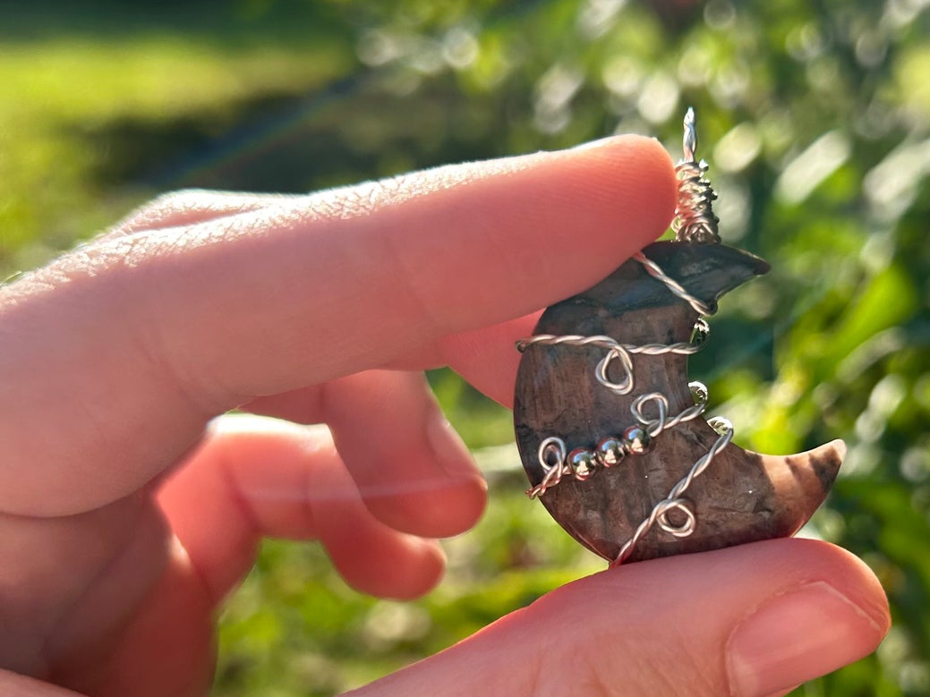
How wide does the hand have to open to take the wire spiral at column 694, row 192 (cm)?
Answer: Looks like 0.3 cm.
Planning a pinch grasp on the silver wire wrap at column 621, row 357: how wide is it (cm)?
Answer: 2.0 cm wide.
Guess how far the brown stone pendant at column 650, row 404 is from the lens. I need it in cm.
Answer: Depth: 16.1 cm.
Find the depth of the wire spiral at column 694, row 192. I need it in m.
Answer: Estimated at 0.171 m.
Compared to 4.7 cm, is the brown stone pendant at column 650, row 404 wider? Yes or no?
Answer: No
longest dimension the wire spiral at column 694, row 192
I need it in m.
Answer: Somewhere around 0.012 m.
